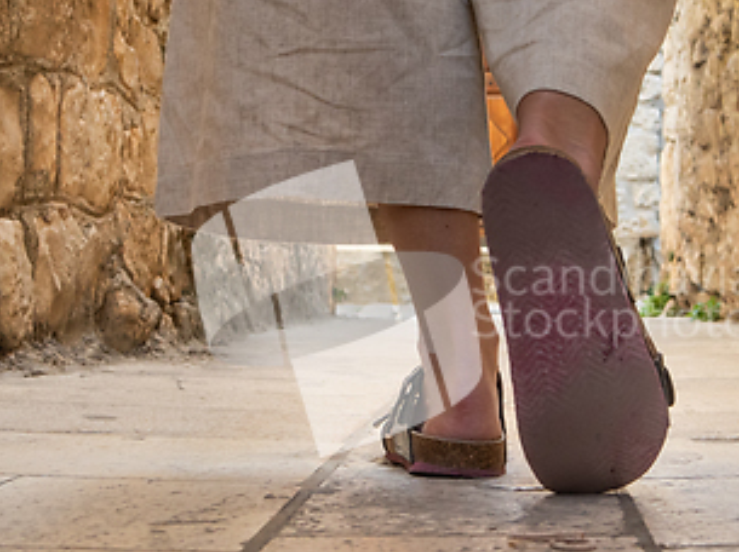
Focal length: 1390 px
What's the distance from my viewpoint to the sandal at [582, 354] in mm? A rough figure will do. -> 930
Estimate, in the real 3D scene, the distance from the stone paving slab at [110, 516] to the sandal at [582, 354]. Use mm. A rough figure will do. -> 330
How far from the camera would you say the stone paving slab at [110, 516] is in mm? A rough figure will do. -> 916
